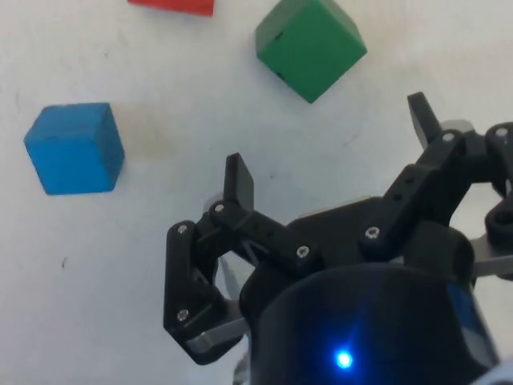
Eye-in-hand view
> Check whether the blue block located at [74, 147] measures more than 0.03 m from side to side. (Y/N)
Y.
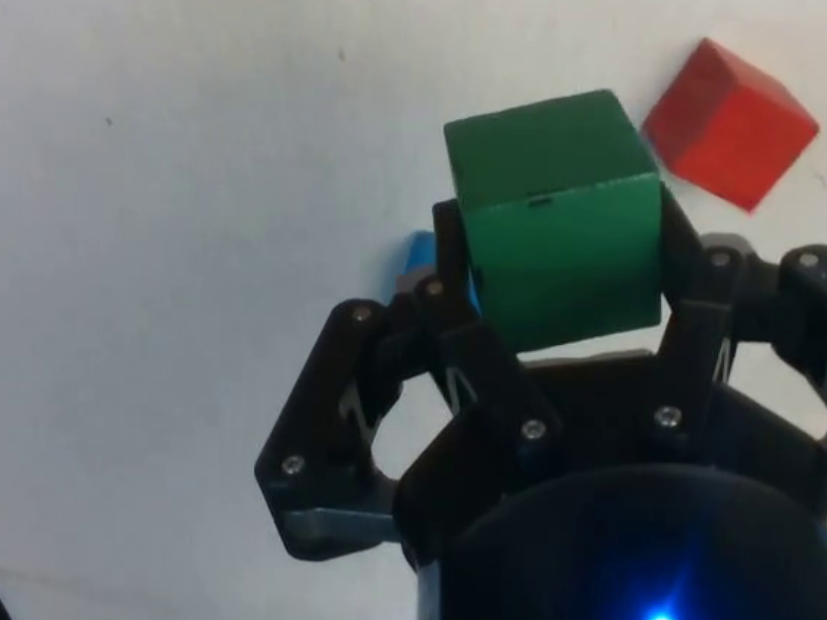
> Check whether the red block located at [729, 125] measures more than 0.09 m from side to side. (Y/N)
N.
